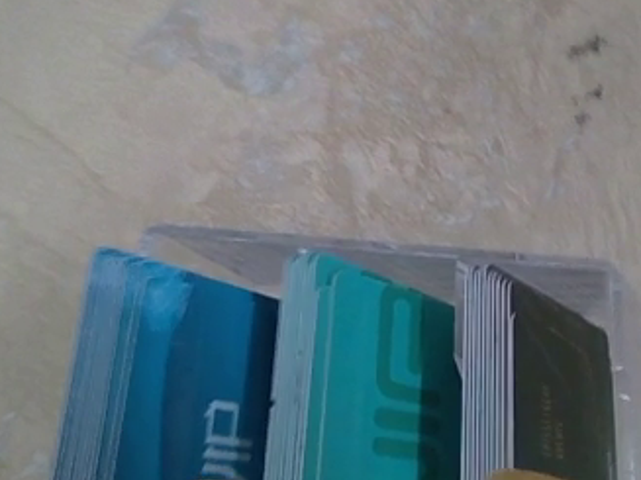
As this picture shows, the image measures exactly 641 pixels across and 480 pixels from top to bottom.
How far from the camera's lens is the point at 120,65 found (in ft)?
0.839

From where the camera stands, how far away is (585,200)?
0.705 ft

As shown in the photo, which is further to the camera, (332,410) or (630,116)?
(630,116)

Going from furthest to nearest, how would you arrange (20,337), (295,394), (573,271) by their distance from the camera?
(20,337)
(573,271)
(295,394)

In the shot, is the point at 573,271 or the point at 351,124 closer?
the point at 573,271

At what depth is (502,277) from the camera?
0.158 meters

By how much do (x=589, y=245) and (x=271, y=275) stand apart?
90 millimetres

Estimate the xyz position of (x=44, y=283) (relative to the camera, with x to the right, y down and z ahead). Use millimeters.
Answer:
(-83, 13, 233)

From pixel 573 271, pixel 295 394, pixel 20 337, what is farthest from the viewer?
pixel 20 337

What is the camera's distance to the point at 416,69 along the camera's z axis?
0.238 meters

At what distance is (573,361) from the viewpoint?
173 millimetres

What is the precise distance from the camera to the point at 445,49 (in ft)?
0.781

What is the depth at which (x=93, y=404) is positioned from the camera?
13.8cm

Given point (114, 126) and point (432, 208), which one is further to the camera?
point (114, 126)

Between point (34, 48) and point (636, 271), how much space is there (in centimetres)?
20.7

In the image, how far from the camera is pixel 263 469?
155 millimetres

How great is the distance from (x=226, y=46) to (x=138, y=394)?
144 mm

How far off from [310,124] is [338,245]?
4.1 cm

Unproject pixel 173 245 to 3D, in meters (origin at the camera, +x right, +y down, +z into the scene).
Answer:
(-0.044, 0.002, 0.231)

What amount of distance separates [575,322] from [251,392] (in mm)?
77

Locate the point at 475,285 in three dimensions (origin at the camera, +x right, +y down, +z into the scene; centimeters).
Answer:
(3.2, 0.9, 15.8)

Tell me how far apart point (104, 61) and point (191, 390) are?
148 millimetres

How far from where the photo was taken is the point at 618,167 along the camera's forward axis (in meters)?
0.217
